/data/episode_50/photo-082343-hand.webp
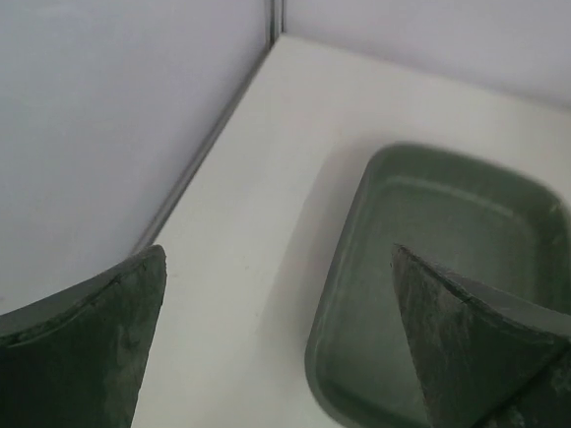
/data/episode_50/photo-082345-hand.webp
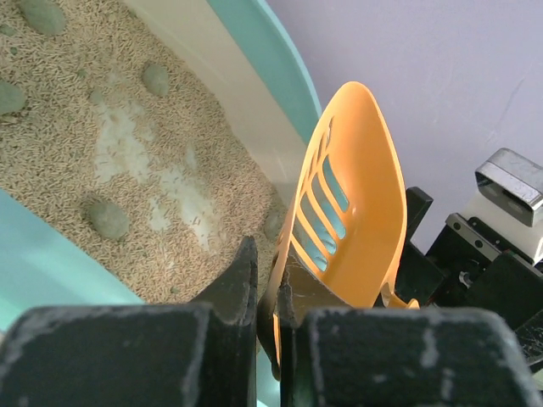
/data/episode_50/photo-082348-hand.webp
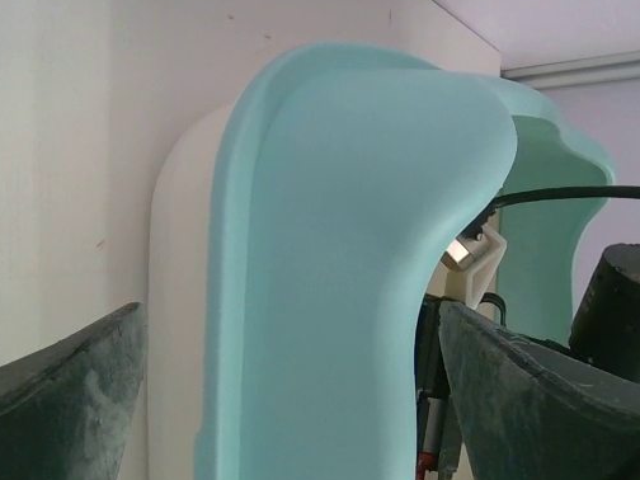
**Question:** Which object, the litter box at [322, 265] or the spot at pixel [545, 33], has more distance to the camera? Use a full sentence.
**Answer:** From the camera's viewpoint, the farther of the litter box at [322, 265] and the spot at pixel [545, 33] is the spot at pixel [545, 33].

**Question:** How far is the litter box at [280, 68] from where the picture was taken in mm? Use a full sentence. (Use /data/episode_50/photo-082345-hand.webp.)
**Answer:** The range from the camera to the litter box at [280, 68] is 342 millimetres.

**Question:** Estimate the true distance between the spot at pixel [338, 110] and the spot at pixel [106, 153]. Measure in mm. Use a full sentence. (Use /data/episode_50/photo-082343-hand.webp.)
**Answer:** The spot at pixel [338, 110] and the spot at pixel [106, 153] are 356 millimetres apart.

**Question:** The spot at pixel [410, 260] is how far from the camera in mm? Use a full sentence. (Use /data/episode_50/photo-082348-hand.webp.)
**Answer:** The z-distance from the camera to the spot at pixel [410, 260] is 170 millimetres.

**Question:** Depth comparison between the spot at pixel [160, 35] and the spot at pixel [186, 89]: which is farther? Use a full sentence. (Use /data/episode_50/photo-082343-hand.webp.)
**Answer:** For the spot at pixel [160, 35] versus the spot at pixel [186, 89], the deeper object is the spot at pixel [186, 89].

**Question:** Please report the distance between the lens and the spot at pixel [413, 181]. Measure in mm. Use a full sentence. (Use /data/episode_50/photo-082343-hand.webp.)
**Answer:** The camera sees the spot at pixel [413, 181] at a depth of 537 millimetres.

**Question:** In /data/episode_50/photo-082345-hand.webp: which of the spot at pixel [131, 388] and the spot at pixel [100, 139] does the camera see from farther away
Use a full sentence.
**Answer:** Comparing how far the spot at pixel [131, 388] and the spot at pixel [100, 139] are from the camera, the farther is the spot at pixel [100, 139].

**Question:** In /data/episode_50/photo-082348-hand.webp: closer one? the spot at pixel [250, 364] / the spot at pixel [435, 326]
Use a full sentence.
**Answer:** Between the spot at pixel [250, 364] and the spot at pixel [435, 326], the lens is nearest to the spot at pixel [250, 364].

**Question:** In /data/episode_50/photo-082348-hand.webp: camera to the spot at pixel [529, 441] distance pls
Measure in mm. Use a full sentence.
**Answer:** The spot at pixel [529, 441] has a depth from the camera of 93 millimetres.

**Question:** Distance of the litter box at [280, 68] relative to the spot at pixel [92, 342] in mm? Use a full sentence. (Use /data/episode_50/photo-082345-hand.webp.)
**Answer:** The estimated distance from the litter box at [280, 68] to the spot at pixel [92, 342] is 347 millimetres.

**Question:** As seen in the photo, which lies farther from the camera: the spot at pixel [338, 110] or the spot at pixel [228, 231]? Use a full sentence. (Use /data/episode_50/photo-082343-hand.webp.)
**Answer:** Comparing the spot at pixel [338, 110] with the spot at pixel [228, 231], the object at greater depth is the spot at pixel [338, 110].

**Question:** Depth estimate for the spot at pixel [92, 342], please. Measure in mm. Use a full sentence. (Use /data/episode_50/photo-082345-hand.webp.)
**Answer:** From where the picture was taken, the spot at pixel [92, 342] is about 32 millimetres away.

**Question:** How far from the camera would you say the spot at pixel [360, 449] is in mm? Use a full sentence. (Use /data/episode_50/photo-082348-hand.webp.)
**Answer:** In camera coordinates, the spot at pixel [360, 449] has a depth of 179 millimetres.

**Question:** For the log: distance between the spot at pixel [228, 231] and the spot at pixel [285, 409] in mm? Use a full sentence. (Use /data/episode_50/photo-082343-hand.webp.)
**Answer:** Going straight from the spot at pixel [228, 231] to the spot at pixel [285, 409] covers 221 millimetres.

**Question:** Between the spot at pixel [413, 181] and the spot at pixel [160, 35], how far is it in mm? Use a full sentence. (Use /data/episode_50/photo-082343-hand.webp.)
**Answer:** The Euclidean distance from the spot at pixel [160, 35] to the spot at pixel [413, 181] measures 374 millimetres.

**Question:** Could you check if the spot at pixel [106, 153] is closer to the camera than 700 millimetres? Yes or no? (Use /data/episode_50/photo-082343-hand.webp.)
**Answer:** yes

